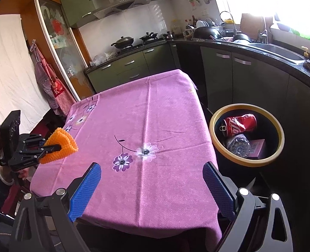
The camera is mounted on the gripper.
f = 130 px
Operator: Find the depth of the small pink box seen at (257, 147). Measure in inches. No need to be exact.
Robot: 12 in
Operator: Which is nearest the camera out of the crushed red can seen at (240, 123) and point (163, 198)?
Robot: point (163, 198)
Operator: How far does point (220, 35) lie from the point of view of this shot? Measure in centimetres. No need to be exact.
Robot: 90 cm
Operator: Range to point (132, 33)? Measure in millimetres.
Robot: 1841 mm
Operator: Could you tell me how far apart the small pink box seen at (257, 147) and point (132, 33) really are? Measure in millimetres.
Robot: 2360 mm
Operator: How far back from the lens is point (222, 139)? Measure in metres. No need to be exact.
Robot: 0.37 m
